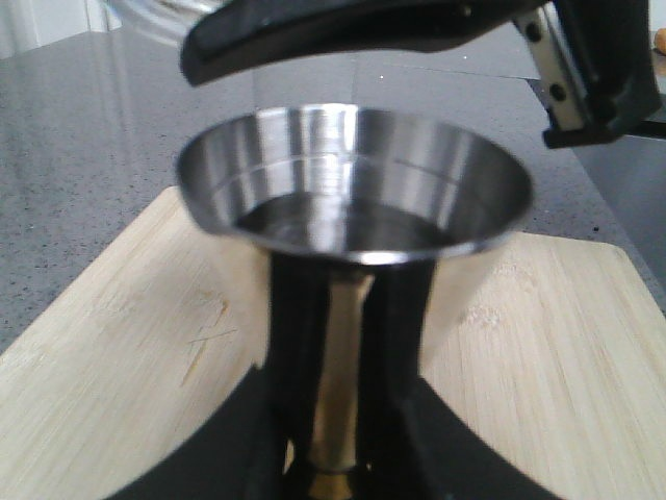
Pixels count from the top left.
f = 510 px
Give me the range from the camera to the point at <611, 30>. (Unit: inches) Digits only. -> 4.2
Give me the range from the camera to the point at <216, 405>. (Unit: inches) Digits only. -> 7.3
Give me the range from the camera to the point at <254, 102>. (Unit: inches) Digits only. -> 21.1
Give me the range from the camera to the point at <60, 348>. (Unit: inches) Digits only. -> 7.9
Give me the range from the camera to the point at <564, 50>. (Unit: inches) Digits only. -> 4.4
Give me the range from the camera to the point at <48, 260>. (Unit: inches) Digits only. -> 10.9
